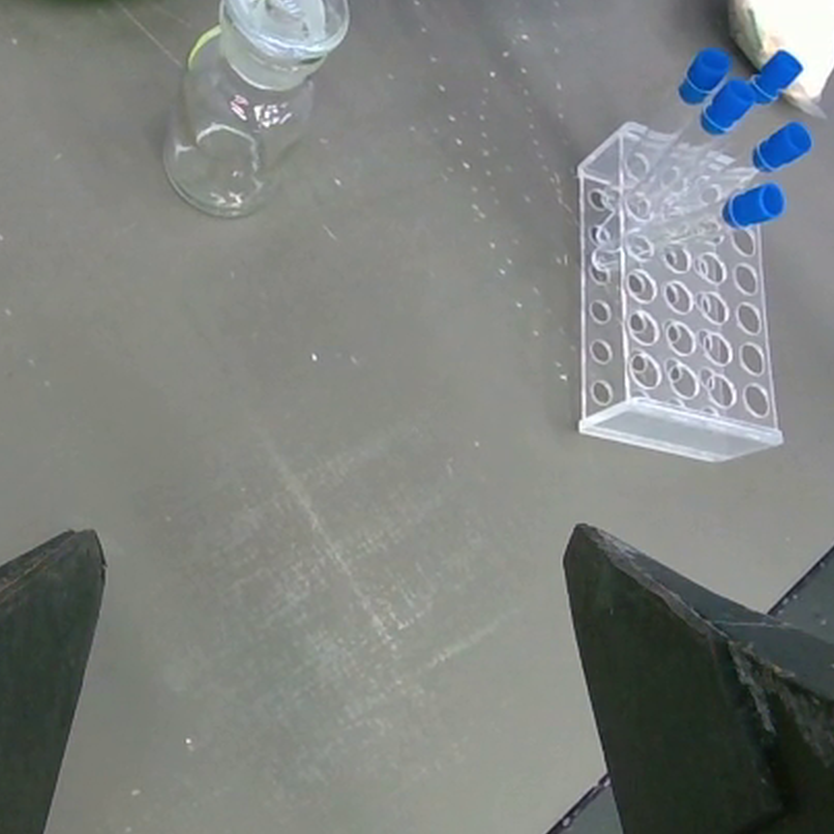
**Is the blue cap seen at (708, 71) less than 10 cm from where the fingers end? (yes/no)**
no

